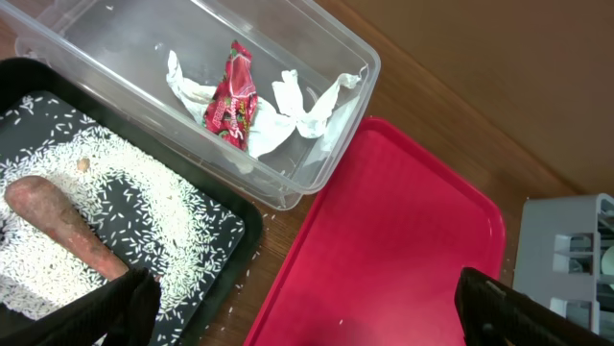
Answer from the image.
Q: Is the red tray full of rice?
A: No, the red tray looks empty.
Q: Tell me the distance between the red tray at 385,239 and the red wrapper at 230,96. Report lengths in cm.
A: 26.0
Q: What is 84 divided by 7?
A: 84 divided by 7 is 12.
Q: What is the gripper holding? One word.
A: Nothing
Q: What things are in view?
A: A clear tub with a red wrapper and crumpled white pieces, a black tray with white grains and a brownish tapered object, a red tray, and a grey plastic holder on a wooden surface.
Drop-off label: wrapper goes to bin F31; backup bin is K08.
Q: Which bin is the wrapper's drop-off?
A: Bin F31
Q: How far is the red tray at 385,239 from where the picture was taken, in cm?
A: 40.5
